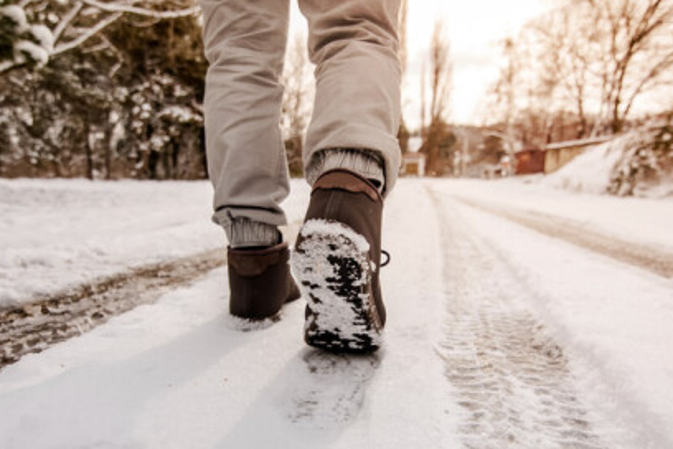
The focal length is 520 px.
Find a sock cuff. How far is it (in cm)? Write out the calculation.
Pixel: (348, 164)
Opposite edges: (312, 162), (381, 167)
Apparent span = √((381 - 312)² + (167 - 162)²) = 69 px
Actual span ≈ 9.9 cm
Distance from the camera = focal length · actual span / apparent span = 520 · 9.9 / 69 = 74.6 cm
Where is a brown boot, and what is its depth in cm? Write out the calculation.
Pixel: (342, 264)
Opposite edges: (340, 169), (342, 350)
Apparent span = √((342 - 340)² + (350 - 169)²) = 181 px
Actual span ≈ 24.4 cm
Distance from the camera = focal length · actual span / apparent span = 520 · 24.4 / 181 = 70.1 cm
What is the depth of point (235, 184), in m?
0.798
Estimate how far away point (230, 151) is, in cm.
80.1
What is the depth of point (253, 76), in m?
0.801
